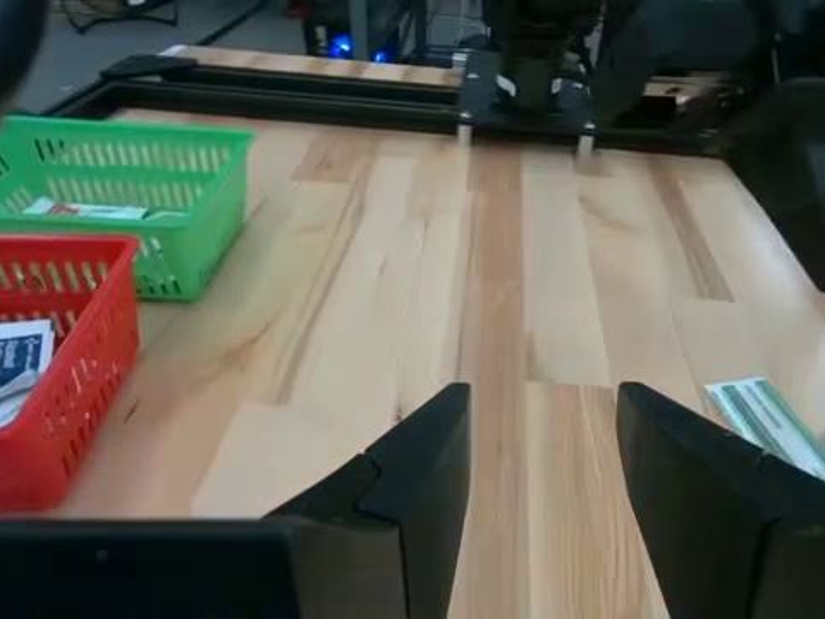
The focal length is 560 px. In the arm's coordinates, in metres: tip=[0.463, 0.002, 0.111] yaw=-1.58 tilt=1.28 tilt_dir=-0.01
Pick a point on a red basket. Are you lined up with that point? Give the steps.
Red basket: at (18, 277)
Where the gripper would land, going straight down: below the picture
Error right in the picture ≈ -0.229 m
Error up in the picture ≈ 0.134 m
Picture right, in the arm's axes = (cos(yaw), sin(yaw)) = (cos(-1.58), sin(-1.58)) = (-0.009, -1.000)
Picture up, in the arm's axes = (-sin(yaw), cos(yaw)) = (1.000, -0.009)
Move = error right × picture right + error up × picture up = -0.229 × (-0.009, -1.000) + 0.134 × (1.000, -0.009) = (0.136, 0.228) m
Target = tip + move = (0.463, 0.002) + (0.136, 0.228) = (0.599, 0.230) m
Distance to move = √(0.136² + 0.228²) = 0.265 m
Lined up (within 0.02 m)? 0.265 ≥ 0.02, so no
